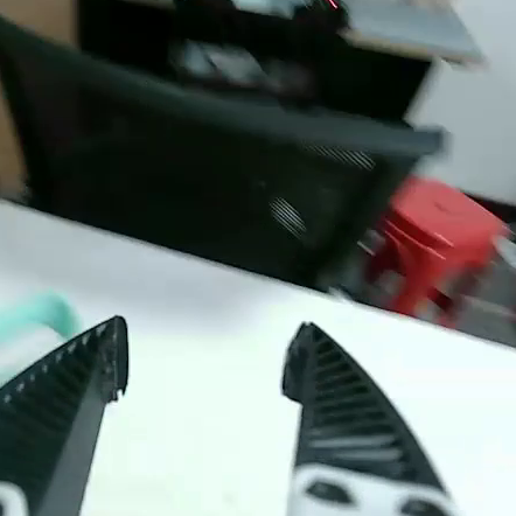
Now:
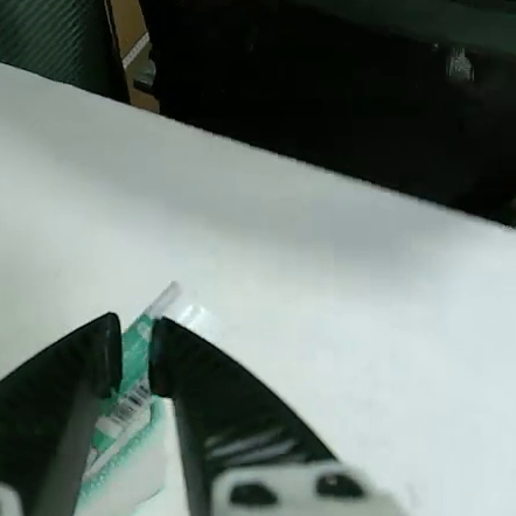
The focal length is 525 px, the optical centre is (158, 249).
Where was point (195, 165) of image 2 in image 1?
[52, 247]
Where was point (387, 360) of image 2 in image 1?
[217, 390]
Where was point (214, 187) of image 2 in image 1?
[68, 263]
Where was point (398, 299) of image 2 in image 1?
[224, 344]
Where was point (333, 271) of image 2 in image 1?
[170, 325]
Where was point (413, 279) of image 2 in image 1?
[235, 329]
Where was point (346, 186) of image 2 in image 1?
[179, 263]
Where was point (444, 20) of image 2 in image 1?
[222, 115]
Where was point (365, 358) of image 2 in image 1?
[199, 390]
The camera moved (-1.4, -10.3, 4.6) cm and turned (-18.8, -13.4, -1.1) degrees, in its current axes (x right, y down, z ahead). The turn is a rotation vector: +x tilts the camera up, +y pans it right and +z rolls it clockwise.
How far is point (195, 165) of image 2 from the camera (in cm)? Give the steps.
Same point in image 1: (52, 247)
Lens distortion: small
Corrected for the turn = (52, 247) rotated by (18.8, 13.4, 1.1) degrees = (177, 68)
Parallax in y = 68 - 165 = -97 px
Pixels from centre = 68 - 249 = -181 px
Depth = (focal length * move down - pixels from centre * move ahead) / parallax = (525 * (-10.3) - (-181) * 4.6) / (-97) = (-5407.5 - (-832.6)) / (-97) = -4574.9 / (-97) = 47.2 cm
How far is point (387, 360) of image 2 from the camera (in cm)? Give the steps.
Same point in image 1: (217, 390)
Lens distortion: small
Corrected for the turn = (217, 390) rotated by (18.8, 13.4, 1.1) degrees = (343, 219)
Parallax in y = 219 - 360 = -141 px
Pixels from centre = 219 - 249 = -30 px
Depth = (focal length * move down - pixels from centre * move ahead) / parallax = (525 * (-10.3) - (-30) * 4.6) / (-141) = (-5407.5 - (-138)) / (-141) = -5269.5 / (-141) = 37.4 cm
